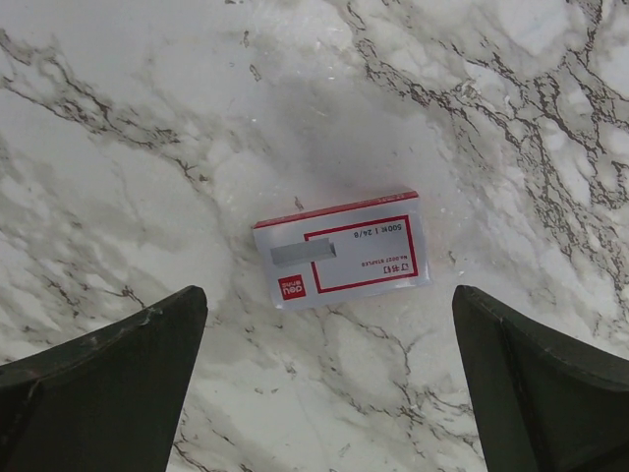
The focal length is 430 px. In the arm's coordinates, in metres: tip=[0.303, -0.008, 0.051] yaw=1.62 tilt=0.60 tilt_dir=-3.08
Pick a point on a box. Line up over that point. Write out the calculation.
Box: at (343, 253)
Going straight down, the gripper lands at: (333, 267)
Offset right in the picture ≈ 0.004 m
Offset up in the picture ≈ 0.006 m
Picture right, in the arm's axes = (cos(yaw), sin(yaw)) = (cos(1.62), sin(1.62)) = (-0.049, 0.999)
Picture up, in the arm's axes = (-sin(yaw), cos(yaw)) = (-0.999, -0.049)
Move = offset right × picture right + offset up × picture up = 0.004 × (-0.049, 0.999) + 0.006 × (-0.999, -0.049) = (-0.006, 0.004) m
Target = tip + move = (0.303, -0.008) + (-0.006, 0.004) = (0.297, -0.004) m
Length of the move = √((-0.006)² + 0.004²) = 0.007 m
Lined up to begin with (within 0.02 m)? 0.007 < 0.02, so yes
